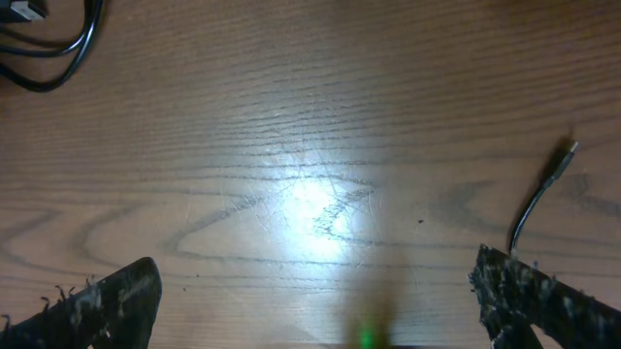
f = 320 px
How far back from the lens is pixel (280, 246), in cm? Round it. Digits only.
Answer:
26
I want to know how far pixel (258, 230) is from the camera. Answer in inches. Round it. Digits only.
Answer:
10
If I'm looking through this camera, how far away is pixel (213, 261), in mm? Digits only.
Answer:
276
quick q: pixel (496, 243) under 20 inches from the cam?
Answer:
Yep
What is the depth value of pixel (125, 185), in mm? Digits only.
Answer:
256
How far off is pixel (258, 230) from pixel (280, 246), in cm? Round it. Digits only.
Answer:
2
